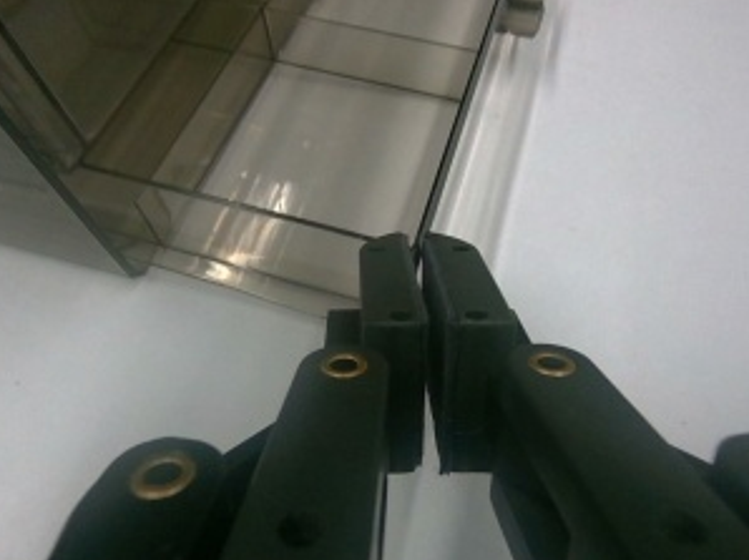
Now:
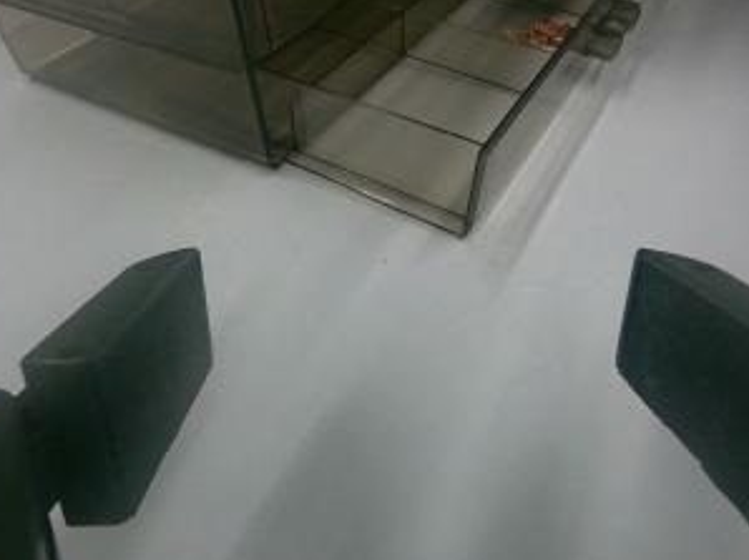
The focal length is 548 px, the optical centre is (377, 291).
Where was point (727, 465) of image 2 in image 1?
on the gripper
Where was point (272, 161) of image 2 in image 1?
[132, 270]
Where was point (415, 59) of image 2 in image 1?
[290, 64]
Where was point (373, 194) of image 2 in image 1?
[272, 290]
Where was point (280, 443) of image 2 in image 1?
out of view
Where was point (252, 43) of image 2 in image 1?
[48, 152]
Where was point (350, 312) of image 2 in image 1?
hidden
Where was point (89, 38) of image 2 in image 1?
out of view
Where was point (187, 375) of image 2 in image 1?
on the gripper
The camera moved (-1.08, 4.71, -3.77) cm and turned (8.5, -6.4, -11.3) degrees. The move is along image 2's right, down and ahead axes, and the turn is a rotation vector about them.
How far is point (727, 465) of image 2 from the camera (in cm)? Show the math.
Same point in image 1: it moves with the camera, so can't triangulate
Estimated depth ≈ 7.1 cm
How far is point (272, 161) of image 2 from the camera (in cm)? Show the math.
Same point in image 1: (132, 270)
Lens distortion: small
With the camera's turn undone = (132, 270) rotated by (-8.5, 6.4, 11.3) degrees = (203, 310)
Disparity in y = 310 − 161 = 149 px
Pixels from centre = 310 − 291 = 19 px
Depth = (focal length × move down − pixels from centre × move ahead) ÷ disparity = (548 × 4.71 − 19 × (-3.77)) ÷ 149 = (2581.08 − (-71.63)) ÷ 149 = 2652.71 ÷ 149 = 17.8 cm
